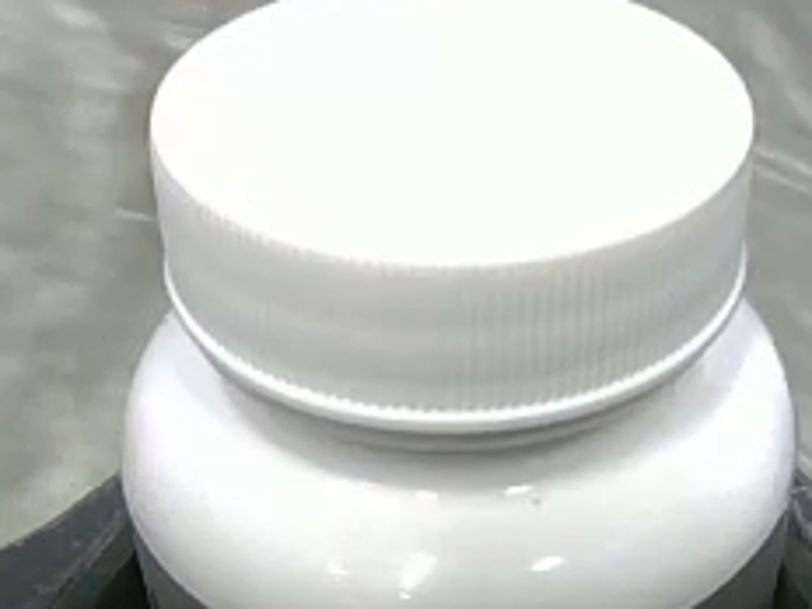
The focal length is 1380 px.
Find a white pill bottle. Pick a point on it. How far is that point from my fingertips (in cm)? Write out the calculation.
Where the fingertips would meet: at (490, 462), depth ~ 14.9 cm
White pill bottle: at (460, 449), depth ~ 8.3 cm
Ahead = object depth - fingertip depth = 8.3 - 14.9 = -6.6 cm
Right of the fingertips ~ 0.1 cm
Down from the fingertips ~ -0.9 cm
Straight-line distance = sqrt(ahead**2 + right**2 + down**2) = sqrt((-6.6)**2 + 0.1**2 + (-0.9)**2) = 6.7 cm
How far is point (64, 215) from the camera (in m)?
0.49
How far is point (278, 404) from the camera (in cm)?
8.3
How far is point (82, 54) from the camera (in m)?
0.56
